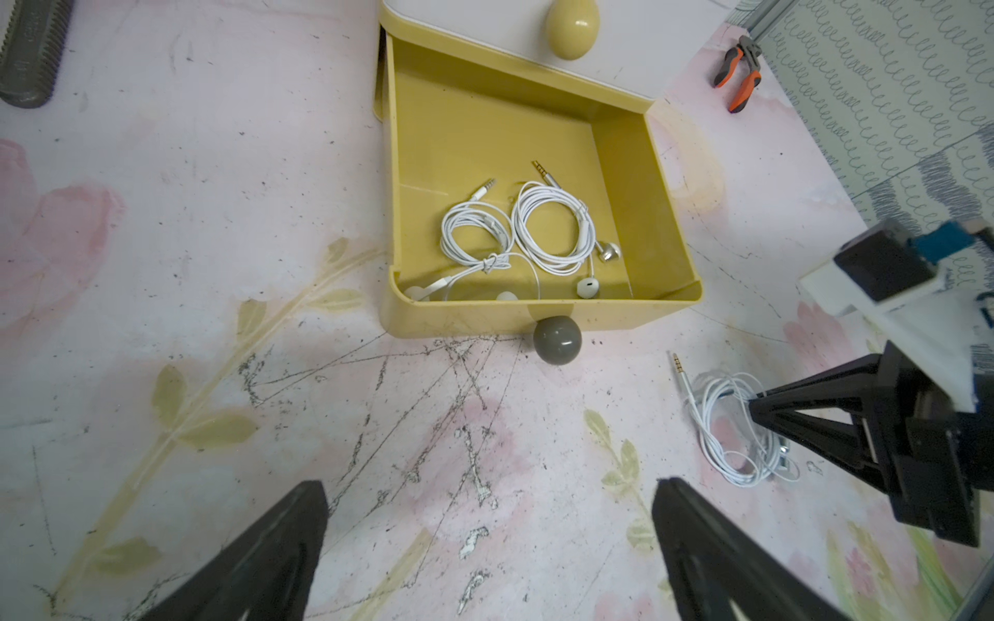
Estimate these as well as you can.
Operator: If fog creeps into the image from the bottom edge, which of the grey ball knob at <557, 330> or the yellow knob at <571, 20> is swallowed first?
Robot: the grey ball knob
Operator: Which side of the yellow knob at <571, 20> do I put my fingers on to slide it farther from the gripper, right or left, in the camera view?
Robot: left
